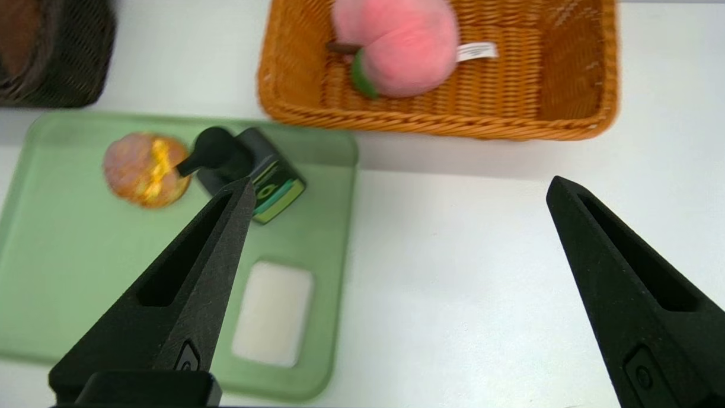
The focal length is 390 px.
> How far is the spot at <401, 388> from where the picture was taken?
34.4 cm
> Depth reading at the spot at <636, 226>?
35.7 cm
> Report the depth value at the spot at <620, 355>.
8.0 cm
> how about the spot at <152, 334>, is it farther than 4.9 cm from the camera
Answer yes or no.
yes
